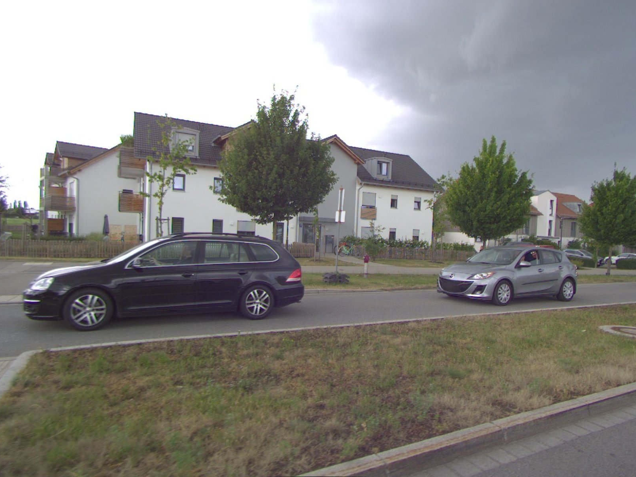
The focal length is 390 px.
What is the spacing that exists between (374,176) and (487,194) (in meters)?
15.8

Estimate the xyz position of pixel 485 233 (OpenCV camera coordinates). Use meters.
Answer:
(8.72, -0.28, 20.24)

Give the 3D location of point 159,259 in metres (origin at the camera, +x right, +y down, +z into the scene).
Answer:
(-2.63, 0.34, 6.51)

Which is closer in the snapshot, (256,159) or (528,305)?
(528,305)

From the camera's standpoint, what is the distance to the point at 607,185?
2520cm

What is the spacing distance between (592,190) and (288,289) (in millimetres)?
26766

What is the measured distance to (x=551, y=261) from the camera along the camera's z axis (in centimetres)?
1050

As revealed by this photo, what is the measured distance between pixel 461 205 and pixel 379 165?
609 inches

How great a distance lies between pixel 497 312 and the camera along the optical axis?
7416 mm

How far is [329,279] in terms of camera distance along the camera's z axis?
1196 centimetres

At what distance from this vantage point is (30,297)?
7.87 metres

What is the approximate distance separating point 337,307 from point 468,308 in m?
2.89

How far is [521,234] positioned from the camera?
2083 inches

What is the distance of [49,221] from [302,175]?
3479 cm

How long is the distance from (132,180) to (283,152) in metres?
29.0

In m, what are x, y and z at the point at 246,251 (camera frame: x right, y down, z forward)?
(-1.31, 0.23, 7.21)

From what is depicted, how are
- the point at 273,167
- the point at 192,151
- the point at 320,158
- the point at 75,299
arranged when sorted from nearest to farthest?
the point at 75,299, the point at 273,167, the point at 320,158, the point at 192,151

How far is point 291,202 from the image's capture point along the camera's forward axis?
14.6 m

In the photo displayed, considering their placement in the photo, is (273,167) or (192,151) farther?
(192,151)

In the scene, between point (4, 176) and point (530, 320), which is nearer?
point (530, 320)

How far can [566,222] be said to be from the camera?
59564 millimetres

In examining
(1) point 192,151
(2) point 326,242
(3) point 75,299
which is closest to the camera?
(3) point 75,299

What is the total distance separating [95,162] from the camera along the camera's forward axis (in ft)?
117
